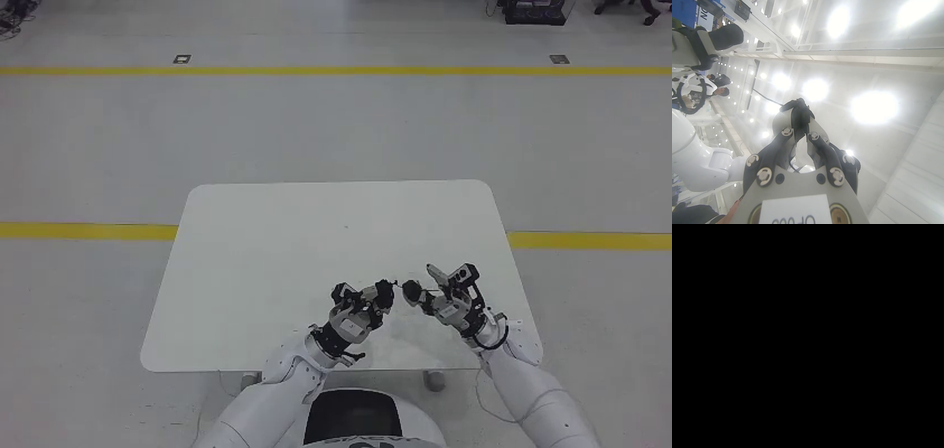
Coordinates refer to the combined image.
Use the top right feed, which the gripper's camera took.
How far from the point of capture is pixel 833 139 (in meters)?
5.223

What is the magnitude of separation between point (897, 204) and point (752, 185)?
7.082 m

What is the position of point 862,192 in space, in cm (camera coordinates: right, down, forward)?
(290.9, 398.9, 465.1)

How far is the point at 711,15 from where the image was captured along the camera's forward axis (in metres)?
3.975

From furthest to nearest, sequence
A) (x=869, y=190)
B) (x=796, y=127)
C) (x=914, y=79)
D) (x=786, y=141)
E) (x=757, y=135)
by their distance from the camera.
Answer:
(x=757, y=135)
(x=869, y=190)
(x=914, y=79)
(x=796, y=127)
(x=786, y=141)

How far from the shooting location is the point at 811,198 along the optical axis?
0.049 metres

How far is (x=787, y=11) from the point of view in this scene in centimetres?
505.3

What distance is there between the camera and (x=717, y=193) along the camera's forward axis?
583.3 cm

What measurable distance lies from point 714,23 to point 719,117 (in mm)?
6482

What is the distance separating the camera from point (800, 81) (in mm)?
5875

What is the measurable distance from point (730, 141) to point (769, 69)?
5917 millimetres

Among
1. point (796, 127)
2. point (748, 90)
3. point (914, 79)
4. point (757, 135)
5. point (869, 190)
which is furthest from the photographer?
point (748, 90)

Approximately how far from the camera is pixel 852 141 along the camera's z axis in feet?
15.936

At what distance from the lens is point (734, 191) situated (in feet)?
19.405

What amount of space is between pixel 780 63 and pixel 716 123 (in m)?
7.136

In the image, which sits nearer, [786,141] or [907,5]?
[786,141]

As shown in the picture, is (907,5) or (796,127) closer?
(796,127)

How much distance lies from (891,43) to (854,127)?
3608 mm

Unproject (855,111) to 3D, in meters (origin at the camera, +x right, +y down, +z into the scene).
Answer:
(2.633, 0.020, 4.712)

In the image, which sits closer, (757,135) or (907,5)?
(907,5)

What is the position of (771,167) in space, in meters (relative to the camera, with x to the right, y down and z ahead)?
(-0.022, 0.040, 0.067)

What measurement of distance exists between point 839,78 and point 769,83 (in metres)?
4.631

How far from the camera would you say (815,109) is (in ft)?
18.243
